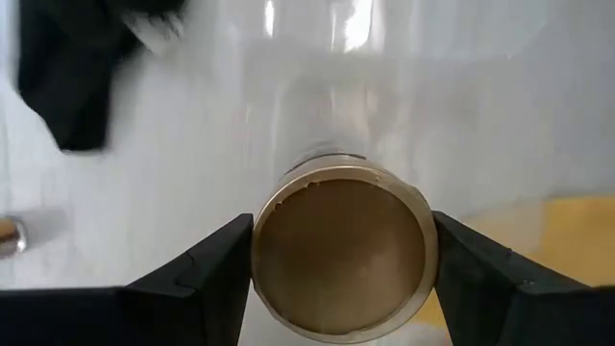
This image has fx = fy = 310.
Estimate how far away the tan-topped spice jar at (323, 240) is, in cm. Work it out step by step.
True size ≈ 5.7 cm
Edges: (265, 205), (423, 301)
Size in pixels = √((423 - 265)² + (301 - 205)²) = 185 px
Distance from the camera = focal length · true size / size in pixels = 310 · 5.7 / 185 = 9.6 cm
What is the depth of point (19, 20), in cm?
25.9
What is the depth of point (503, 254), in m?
0.074
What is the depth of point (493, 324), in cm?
6.7
